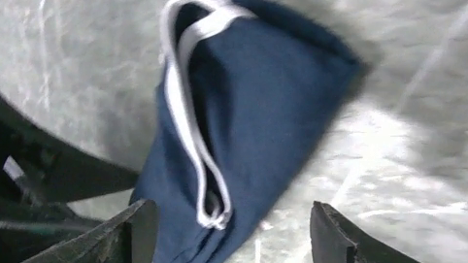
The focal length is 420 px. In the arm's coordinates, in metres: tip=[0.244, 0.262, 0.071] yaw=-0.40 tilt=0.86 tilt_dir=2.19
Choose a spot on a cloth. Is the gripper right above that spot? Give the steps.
Cloth: pixel (261, 71)
Spot straight below the gripper: (332, 157)
Gap right in the picture ≈ -0.029 m
Gap up in the picture ≈ 0.036 m
Picture right, in the arm's axes = (cos(yaw), sin(yaw)) = (cos(-0.40), sin(-0.40)) = (0.921, -0.389)
Picture up, in the arm's axes = (-sin(yaw), cos(yaw)) = (0.389, 0.921)
Move = gap right × picture right + gap up × picture up = -0.029 × (0.921, -0.389) + 0.036 × (0.389, 0.921) = (-0.013, 0.044) m
Target = tip + move = (0.244, 0.262) + (-0.013, 0.044) = (0.231, 0.306) m
Length of the move = √((-0.013)² + 0.044²) = 0.046 m
Lined up (within 0.02 m)? 0.046 ≥ 0.02, so no
